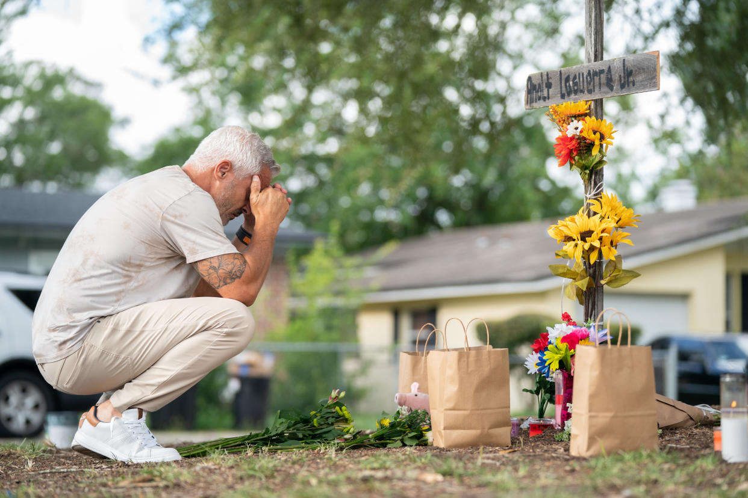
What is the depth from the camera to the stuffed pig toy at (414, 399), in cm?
439.1
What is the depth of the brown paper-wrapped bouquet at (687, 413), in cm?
421.1
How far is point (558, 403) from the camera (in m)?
4.164
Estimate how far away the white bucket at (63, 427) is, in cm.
578.1
